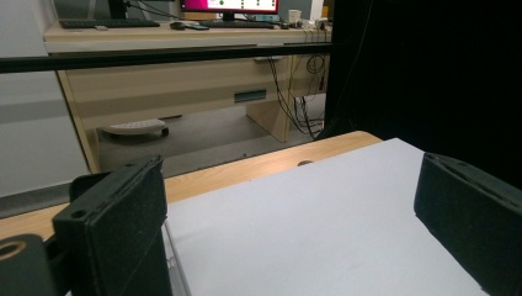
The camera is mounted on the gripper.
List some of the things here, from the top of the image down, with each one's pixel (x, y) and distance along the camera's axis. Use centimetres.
white cup: [293, 15]; 185.0 cm
black keyboard: [104, 22]; 133.0 cm
black keyboard: [212, 24]; 151.5 cm
black computer mouse: [176, 25]; 133.8 cm
wooden desk: [96, 99]; 123.2 cm
wooden desk: [195, 183]; 49.1 cm

